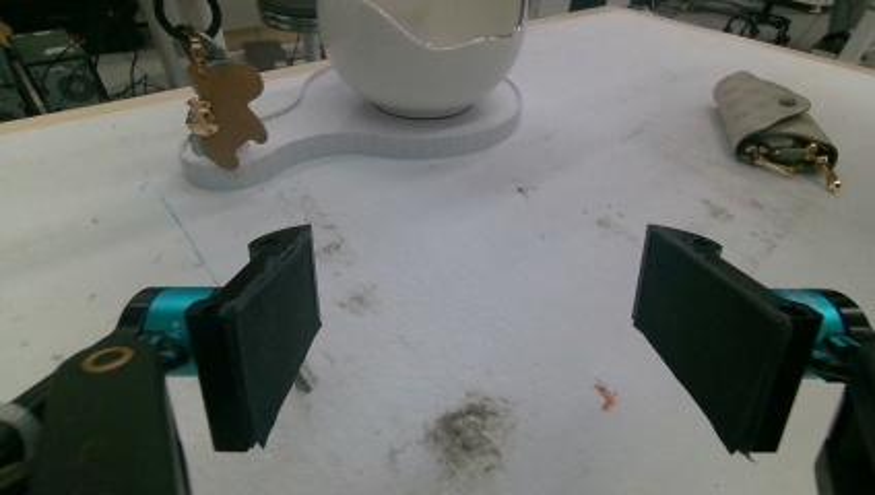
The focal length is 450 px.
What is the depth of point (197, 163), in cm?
25.1
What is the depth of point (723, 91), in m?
0.362
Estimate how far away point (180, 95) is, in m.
0.351
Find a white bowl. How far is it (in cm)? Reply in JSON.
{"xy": [422, 56], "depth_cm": 25.4}
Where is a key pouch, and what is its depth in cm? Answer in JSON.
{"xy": [776, 116], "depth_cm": 30.4}
